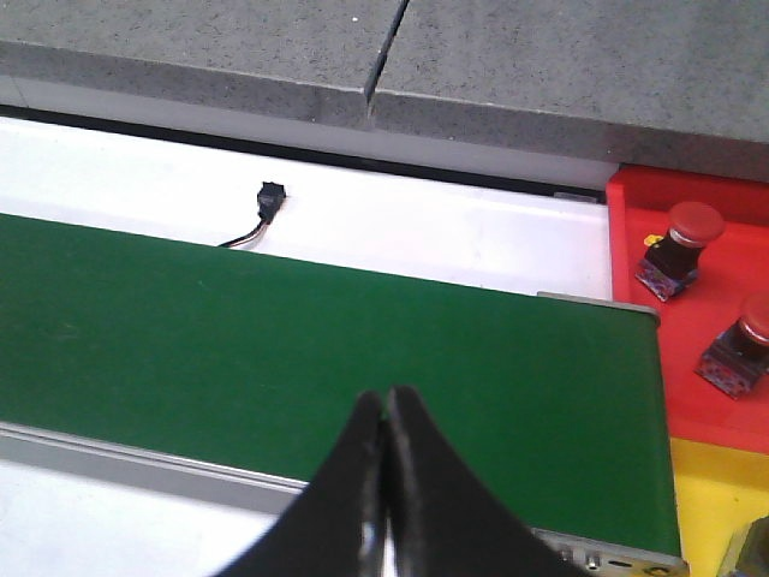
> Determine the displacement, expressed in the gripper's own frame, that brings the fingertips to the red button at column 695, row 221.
right by 216 mm / down by 42 mm / forward by 311 mm
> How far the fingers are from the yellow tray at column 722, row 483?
approximately 355 mm
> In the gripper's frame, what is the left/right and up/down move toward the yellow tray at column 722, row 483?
right by 213 mm / down by 187 mm
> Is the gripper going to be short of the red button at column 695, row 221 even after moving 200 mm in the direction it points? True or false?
true
